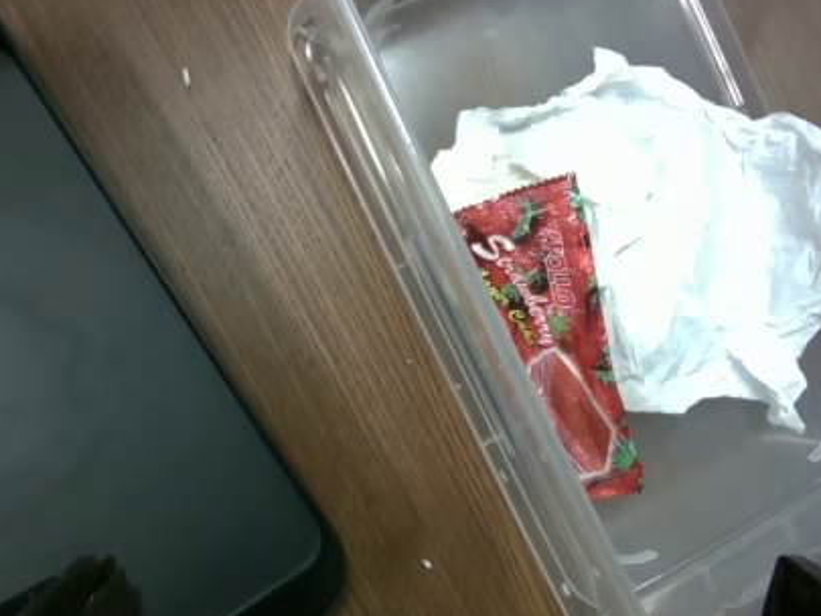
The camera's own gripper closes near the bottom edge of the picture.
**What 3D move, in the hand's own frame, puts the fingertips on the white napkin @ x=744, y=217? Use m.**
That's 0.130 meters to the right, 0.000 meters up and 0.218 meters forward.

